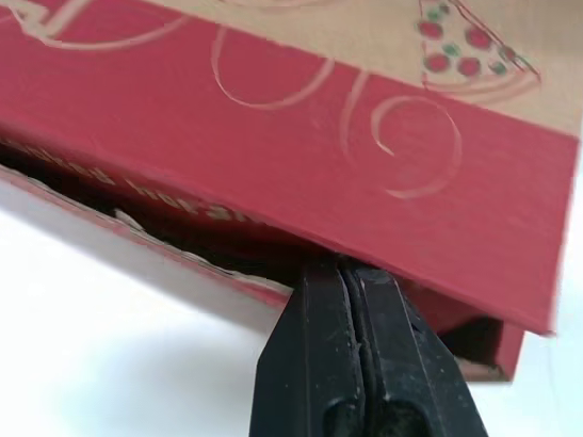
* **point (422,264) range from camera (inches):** 3.3
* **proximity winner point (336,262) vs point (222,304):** point (336,262)
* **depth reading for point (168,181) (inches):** 3.8
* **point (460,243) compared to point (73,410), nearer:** point (460,243)
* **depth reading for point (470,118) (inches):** 4.1
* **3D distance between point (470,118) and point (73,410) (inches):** 5.7
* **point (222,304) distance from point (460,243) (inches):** 3.6
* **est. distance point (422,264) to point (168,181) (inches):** 2.3
